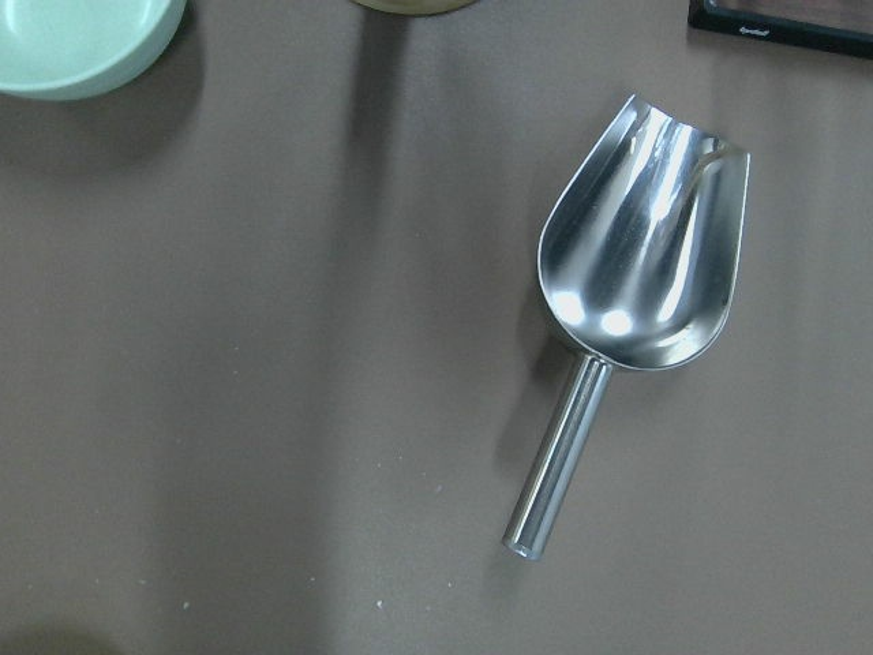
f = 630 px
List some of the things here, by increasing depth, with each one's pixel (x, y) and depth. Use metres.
- metal scoop: [637, 259]; 0.313 m
- light green bowl: [51, 49]; 0.316 m

